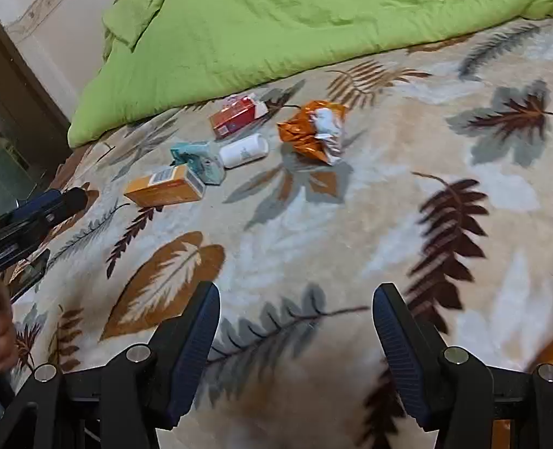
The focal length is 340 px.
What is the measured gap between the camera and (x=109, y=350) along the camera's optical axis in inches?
11.99

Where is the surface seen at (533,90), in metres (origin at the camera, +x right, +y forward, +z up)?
(0.303, 0.285, 0.154)

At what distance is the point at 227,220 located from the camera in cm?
36.5

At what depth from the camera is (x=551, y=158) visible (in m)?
0.224

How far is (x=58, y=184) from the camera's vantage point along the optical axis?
716 mm

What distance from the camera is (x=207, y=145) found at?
0.396 m

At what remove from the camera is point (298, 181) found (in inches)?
14.09

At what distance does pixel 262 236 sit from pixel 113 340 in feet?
0.640

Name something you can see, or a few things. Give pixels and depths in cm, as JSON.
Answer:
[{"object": "teal packet", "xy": [199, 160], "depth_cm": 41.5}, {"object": "crumpled orange wrapper", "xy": [308, 130], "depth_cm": 34.9}, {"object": "white bottle", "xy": [244, 151], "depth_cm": 40.4}, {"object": "red box", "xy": [236, 116], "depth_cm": 49.3}, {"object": "orange box", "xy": [164, 187], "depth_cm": 40.3}]

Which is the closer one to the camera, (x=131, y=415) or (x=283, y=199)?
(x=131, y=415)

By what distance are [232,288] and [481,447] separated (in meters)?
0.260

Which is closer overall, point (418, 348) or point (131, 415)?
point (131, 415)

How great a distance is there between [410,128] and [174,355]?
1.079 feet

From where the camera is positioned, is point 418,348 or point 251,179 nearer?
point 418,348

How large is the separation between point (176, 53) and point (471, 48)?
0.559 metres

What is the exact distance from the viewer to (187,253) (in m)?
0.355

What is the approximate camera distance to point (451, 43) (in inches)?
16.54

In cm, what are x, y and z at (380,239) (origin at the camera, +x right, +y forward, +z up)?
(8.4, 26.0, -1.3)
